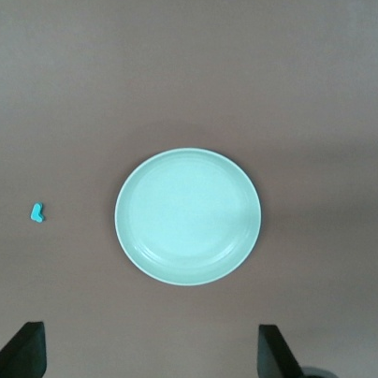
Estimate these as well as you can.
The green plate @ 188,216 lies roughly 0.354 m from the fingertips.
